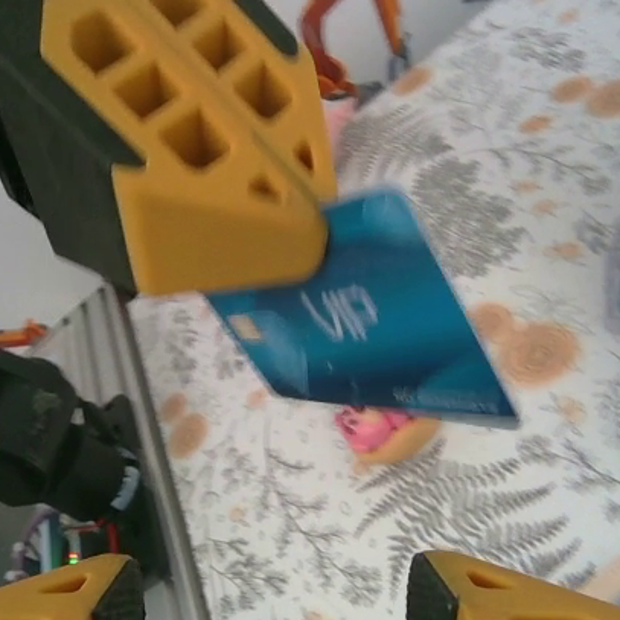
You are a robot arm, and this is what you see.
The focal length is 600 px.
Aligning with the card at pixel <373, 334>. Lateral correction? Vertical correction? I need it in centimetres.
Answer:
The in-plane displacement between the gripper axis and the card at pixel <373, 334> amounts to 2.1 cm to the right and 2.2 cm up.
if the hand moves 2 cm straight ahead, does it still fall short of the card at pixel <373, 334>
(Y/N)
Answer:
Y
